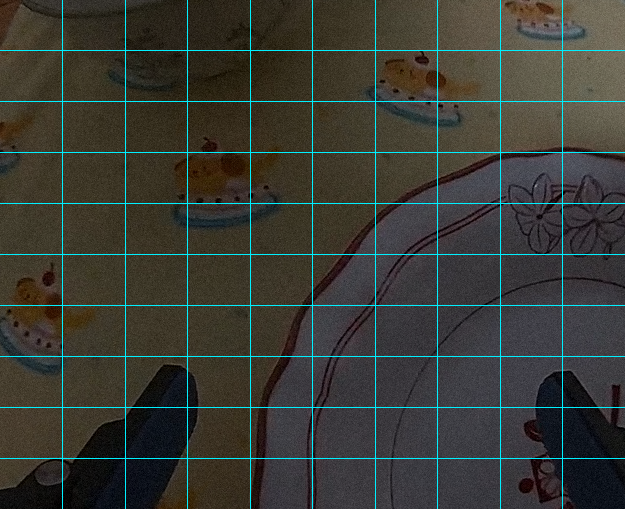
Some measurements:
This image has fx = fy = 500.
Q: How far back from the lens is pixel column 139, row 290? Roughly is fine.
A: The depth is 15 centimeters.
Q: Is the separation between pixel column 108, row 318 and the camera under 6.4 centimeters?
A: No
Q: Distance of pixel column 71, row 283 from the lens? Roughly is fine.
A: I'd say 16 centimeters.
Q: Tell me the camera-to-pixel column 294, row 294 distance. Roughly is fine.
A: I'd say 15 centimeters.
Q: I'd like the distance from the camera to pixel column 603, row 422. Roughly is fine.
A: About 8 centimeters.
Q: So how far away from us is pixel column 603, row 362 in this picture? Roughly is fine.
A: I'd say 13 centimeters.
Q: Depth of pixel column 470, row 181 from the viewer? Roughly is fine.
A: It's roughly 13 centimeters from the lens.
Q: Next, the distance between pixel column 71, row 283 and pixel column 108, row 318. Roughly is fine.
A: I'd say 2 centimeters.
